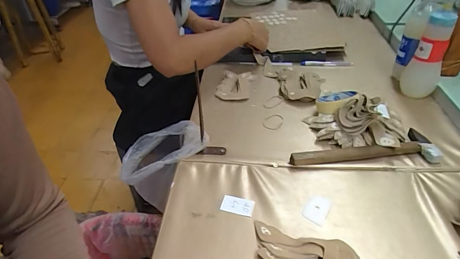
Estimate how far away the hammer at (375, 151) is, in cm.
56.8
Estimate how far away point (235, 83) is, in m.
0.760
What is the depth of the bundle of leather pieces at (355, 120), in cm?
59.4
